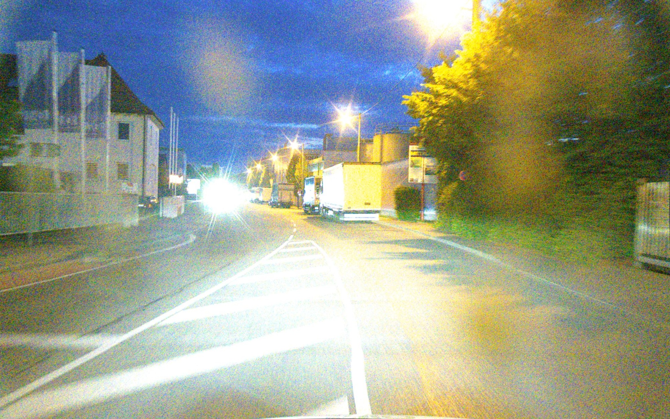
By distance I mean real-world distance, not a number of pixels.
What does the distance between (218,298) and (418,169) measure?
29.7 m

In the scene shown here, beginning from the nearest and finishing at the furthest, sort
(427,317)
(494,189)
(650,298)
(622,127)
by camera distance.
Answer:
(427,317) < (650,298) < (622,127) < (494,189)

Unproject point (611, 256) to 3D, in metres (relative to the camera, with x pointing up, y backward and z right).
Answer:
(-1.13, -13.22, 6.36)

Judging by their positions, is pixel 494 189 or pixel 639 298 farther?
pixel 494 189

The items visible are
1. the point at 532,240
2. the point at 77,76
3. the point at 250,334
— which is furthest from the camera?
the point at 77,76

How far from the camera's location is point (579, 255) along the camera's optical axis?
44.4 ft

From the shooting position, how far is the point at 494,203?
66.9 feet

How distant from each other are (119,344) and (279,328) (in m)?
1.82

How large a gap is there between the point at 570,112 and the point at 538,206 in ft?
13.5

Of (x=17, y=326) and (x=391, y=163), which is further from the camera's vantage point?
(x=391, y=163)

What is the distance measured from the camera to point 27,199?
57.0ft

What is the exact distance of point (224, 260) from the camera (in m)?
14.6

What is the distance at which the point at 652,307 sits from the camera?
8353 millimetres

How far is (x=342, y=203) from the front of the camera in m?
37.7

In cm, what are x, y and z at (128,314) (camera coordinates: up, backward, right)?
(-143, -781, -294)

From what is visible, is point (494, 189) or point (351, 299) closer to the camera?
point (351, 299)

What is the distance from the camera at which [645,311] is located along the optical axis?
8.16 metres

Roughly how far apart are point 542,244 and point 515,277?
4.71 meters

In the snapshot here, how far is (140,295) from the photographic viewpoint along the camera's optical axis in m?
9.30

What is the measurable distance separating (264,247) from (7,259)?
7.56 m

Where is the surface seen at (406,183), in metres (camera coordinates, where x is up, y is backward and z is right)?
(1.66, -43.28, 5.03)

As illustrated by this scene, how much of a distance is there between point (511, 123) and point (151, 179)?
36665mm

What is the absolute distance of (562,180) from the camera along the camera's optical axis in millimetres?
17156
